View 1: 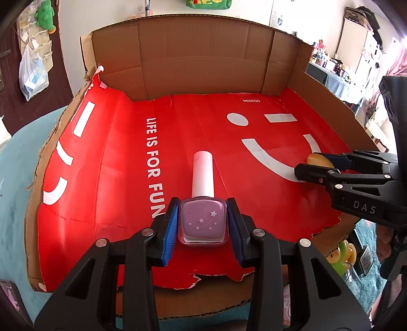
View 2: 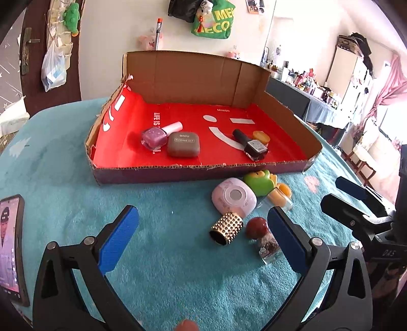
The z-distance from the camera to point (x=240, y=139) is twenty-nine centimetres.
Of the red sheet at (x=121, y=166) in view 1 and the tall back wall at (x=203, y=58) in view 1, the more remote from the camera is the tall back wall.
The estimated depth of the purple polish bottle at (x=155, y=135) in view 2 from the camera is twenty-three centimetres.
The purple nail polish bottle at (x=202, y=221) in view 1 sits ten centimetres from the camera.
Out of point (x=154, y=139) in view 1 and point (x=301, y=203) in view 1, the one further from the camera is point (x=154, y=139) in view 1.
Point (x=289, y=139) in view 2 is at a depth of thirty centimetres.
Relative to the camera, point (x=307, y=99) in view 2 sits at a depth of ninety-nine centimetres.
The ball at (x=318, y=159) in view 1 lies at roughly fifteen centimetres from the camera.
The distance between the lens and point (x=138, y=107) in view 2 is thirty-one centimetres.
